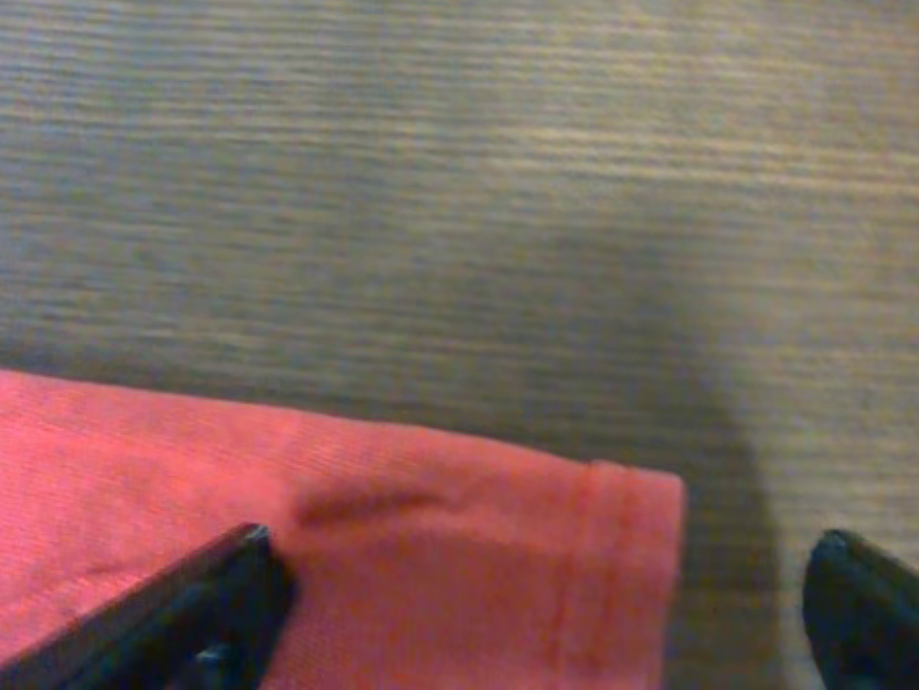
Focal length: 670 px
<question>Is the pointing axis of your fingers within 0.02m of the red cloth @ 477,553?</question>
<answer>Yes</answer>
